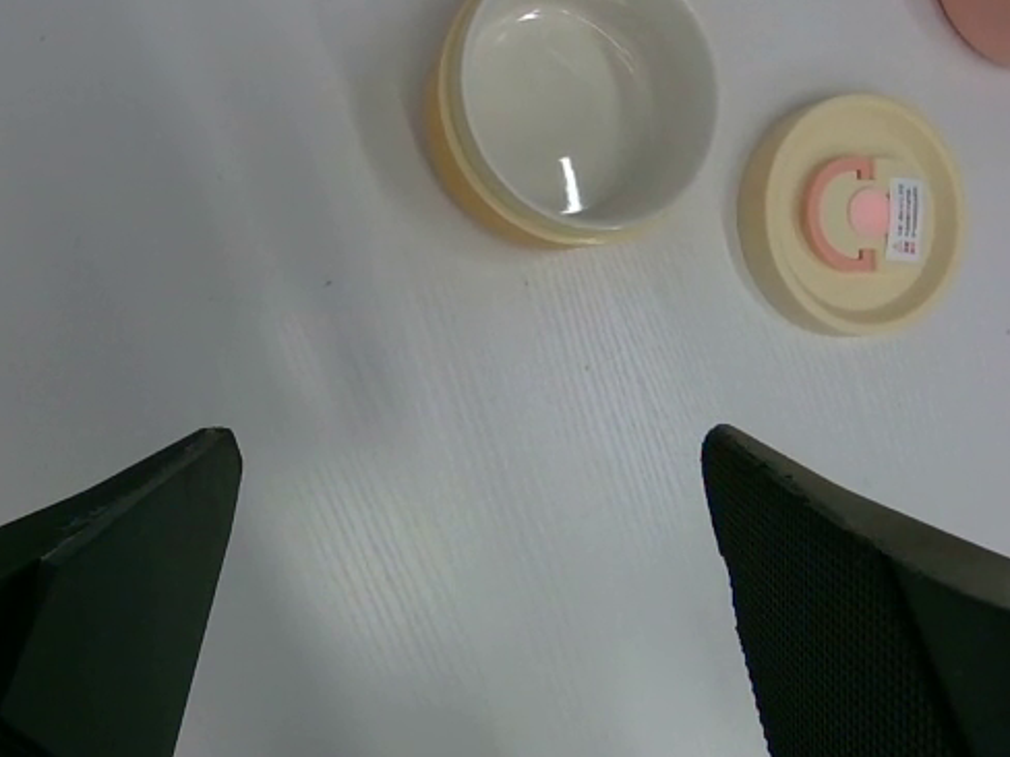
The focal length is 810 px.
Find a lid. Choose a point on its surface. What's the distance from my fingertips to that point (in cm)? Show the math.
Where the fingertips would meet: at (462, 448), depth ≈ 14.9 cm
Lid: at (849, 209), depth ≈ 37.8 cm
Forward = object depth - fingertip depth = 37.8 - 14.9 = 22.9 cm
Right of the fingertips ≈ 18.3 cm
Down from the fingertips ≈ -8.3 cm
Distance = √(forward² + right² + down²) = √(22.9² + 18.3² + (-8.3)²) = 30.5 cm
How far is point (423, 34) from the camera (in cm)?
34.1
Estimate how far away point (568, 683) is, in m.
0.358
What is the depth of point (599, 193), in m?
0.351
